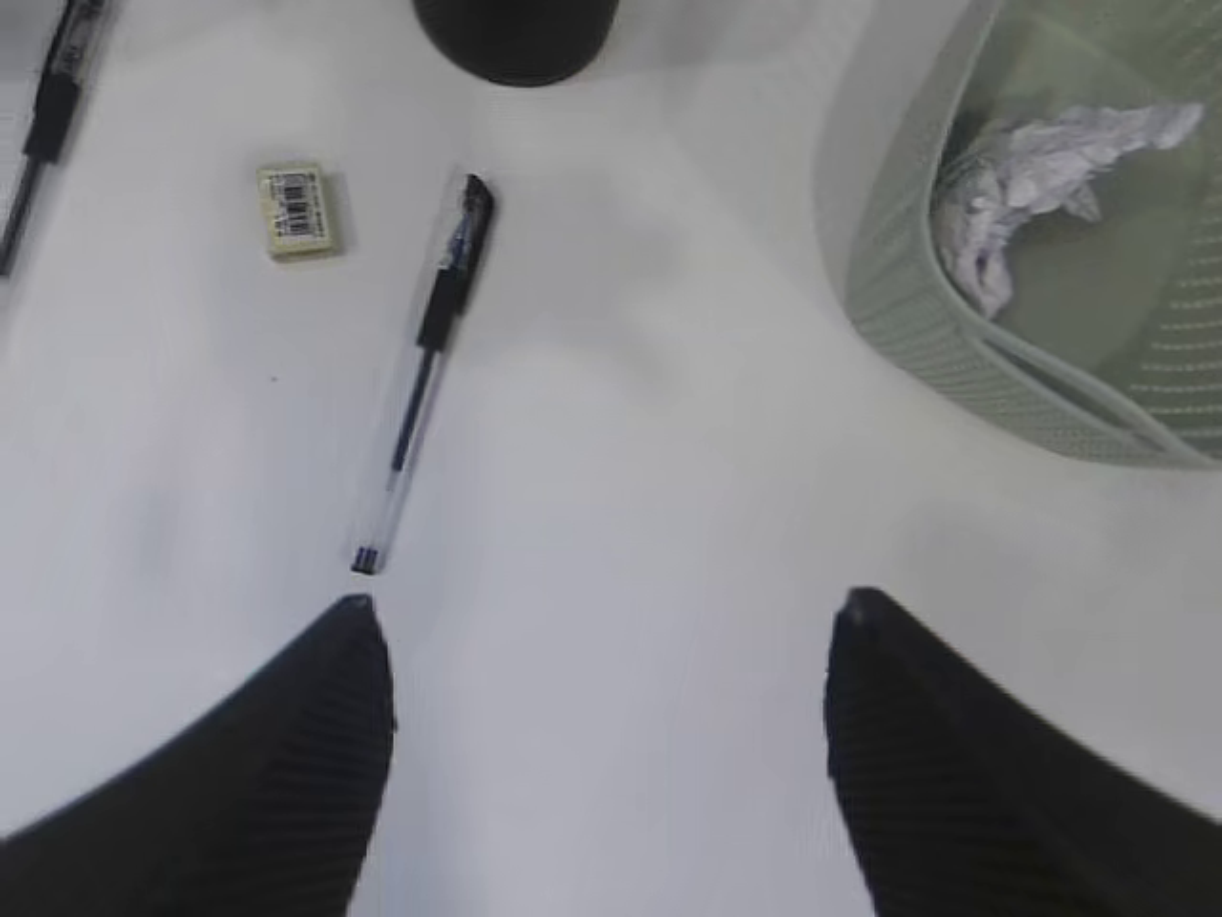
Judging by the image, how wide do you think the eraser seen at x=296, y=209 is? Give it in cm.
The eraser seen at x=296, y=209 is roughly 2.4 cm across.
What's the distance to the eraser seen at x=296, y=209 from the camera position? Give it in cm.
Relative to the camera, the eraser seen at x=296, y=209 sits at a depth of 33.3 cm.
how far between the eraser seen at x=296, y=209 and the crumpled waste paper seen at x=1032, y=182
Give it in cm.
Taking depth into account, the eraser seen at x=296, y=209 and the crumpled waste paper seen at x=1032, y=182 are 25.5 cm apart.
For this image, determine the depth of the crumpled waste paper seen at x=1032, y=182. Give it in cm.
From the viewpoint of this photo, the crumpled waste paper seen at x=1032, y=182 is 32.1 cm away.
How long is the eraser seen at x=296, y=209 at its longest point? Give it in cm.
The span of the eraser seen at x=296, y=209 along its longest direction is 3.4 cm.
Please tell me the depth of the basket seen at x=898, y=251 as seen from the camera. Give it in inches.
From where the picture was taken, the basket seen at x=898, y=251 is about 11.8 in away.
